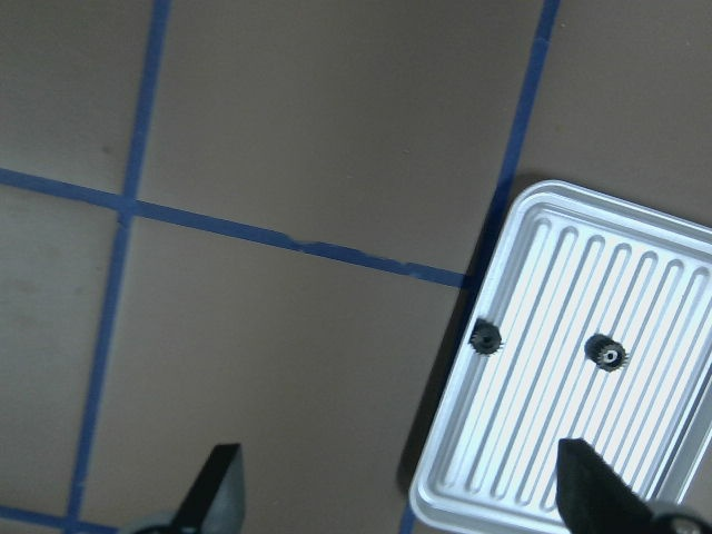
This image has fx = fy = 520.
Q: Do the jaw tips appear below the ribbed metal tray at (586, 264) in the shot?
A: Yes.
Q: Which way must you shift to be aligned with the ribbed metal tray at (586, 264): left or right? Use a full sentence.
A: The side of the gripper that the ribbed metal tray at (586, 264) is on is the right.
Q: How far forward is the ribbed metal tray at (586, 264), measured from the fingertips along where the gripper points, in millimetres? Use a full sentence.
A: Depth-wise, along the approach, the ribbed metal tray at (586, 264) lies in front of the fingers by 202mm.
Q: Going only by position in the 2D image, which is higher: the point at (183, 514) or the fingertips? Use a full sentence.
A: In the 2D image, the fingertips appear higher than the point at (183, 514).
